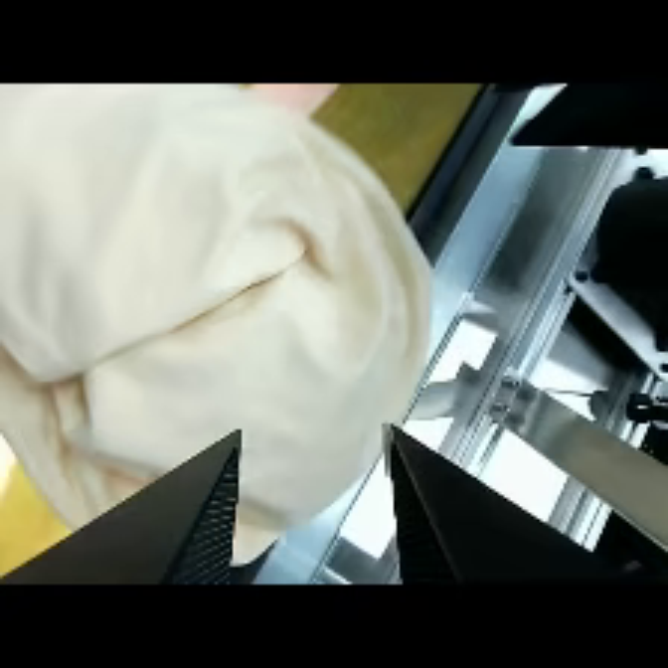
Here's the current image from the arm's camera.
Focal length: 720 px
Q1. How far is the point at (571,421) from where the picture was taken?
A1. About 18.3 inches

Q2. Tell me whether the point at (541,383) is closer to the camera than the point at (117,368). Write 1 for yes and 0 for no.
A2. 0

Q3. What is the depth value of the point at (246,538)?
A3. About 17.1 inches

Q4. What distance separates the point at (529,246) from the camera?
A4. About 21.0 inches

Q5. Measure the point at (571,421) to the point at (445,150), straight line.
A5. About 7.9 inches

